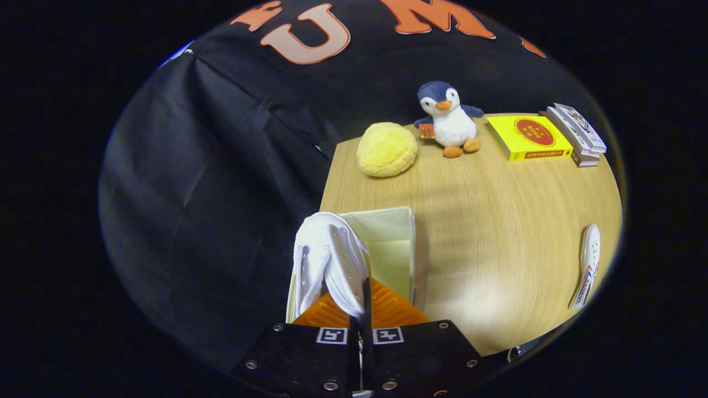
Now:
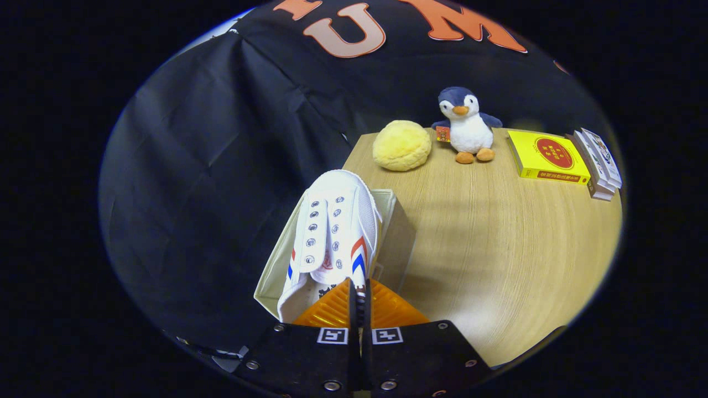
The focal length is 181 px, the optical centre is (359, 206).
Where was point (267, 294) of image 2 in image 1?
hidden
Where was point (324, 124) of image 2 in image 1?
[295, 138]
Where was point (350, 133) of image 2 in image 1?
[324, 143]
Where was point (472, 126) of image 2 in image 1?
[455, 119]
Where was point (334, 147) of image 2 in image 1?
[311, 163]
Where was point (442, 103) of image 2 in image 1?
[423, 100]
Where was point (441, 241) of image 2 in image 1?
[453, 240]
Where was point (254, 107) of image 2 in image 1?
[219, 131]
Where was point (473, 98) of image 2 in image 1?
[454, 91]
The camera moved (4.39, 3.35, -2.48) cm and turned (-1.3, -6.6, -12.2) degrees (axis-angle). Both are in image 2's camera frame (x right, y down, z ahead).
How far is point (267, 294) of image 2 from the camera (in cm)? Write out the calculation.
In image 1: hidden, so can't triangulate
Estimated depth ≈ 25.5 cm
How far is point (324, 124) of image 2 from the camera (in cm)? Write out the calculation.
In image 1: (295, 138)
Lens distortion: too large to triangulate
Estimated depth ≈ 83.7 cm
